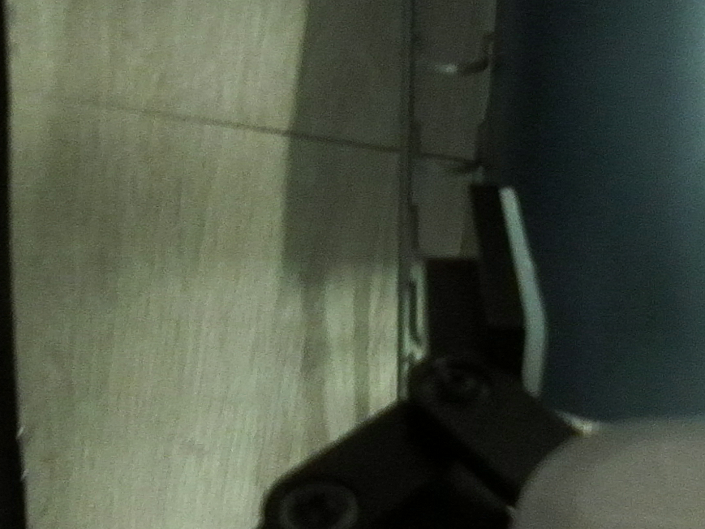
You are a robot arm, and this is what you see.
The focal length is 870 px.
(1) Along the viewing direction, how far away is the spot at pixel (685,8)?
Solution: 181 millimeters.
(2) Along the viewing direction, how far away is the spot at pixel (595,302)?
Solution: 198 millimeters.
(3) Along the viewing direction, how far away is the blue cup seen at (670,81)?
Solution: 185 millimeters.
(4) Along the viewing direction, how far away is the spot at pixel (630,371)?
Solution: 199 millimeters.
